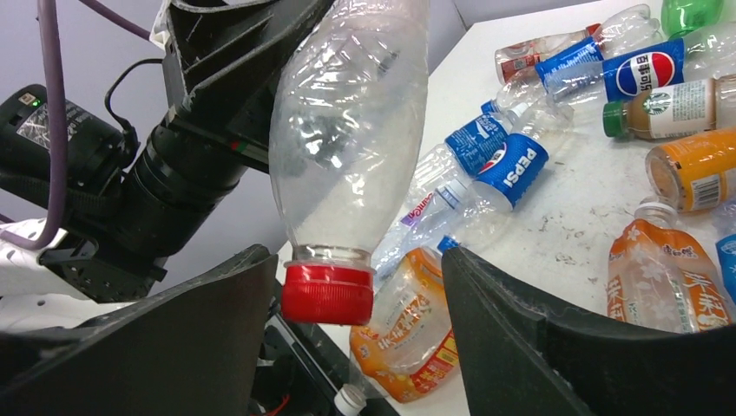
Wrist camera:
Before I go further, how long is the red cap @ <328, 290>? 3.0 centimetres
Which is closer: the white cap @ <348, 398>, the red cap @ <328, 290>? the red cap
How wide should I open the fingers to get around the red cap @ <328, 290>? 1.8 centimetres
